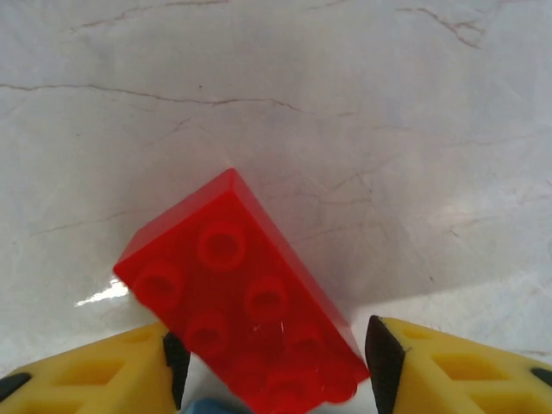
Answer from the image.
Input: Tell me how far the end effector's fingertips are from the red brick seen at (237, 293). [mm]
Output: 27 mm
